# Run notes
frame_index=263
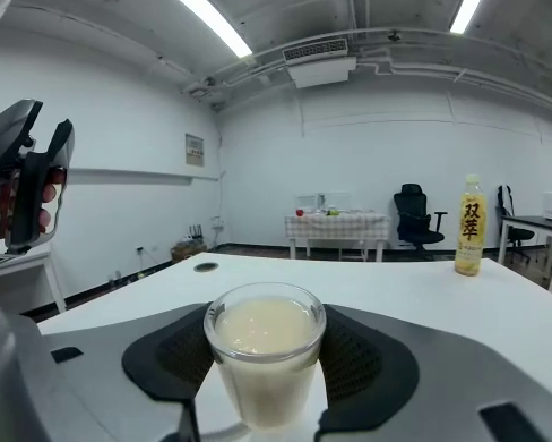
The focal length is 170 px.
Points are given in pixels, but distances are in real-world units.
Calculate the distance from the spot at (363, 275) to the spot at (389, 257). 8.5 ft
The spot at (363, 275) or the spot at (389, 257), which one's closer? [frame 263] the spot at (363, 275)
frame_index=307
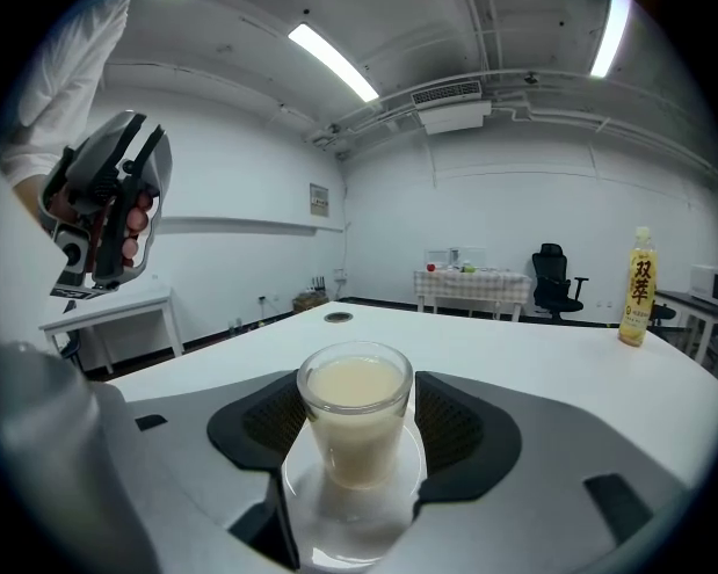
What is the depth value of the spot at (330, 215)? 10.1 ft
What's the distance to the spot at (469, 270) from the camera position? 4.8 ft
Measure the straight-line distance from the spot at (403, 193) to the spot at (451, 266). 5.1 ft
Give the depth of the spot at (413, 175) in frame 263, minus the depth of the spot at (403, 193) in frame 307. -1.6 ft
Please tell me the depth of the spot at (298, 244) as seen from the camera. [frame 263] 10.1 ft
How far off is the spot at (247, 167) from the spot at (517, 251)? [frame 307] 12.5 ft
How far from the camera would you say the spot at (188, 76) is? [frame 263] 6.6 ft
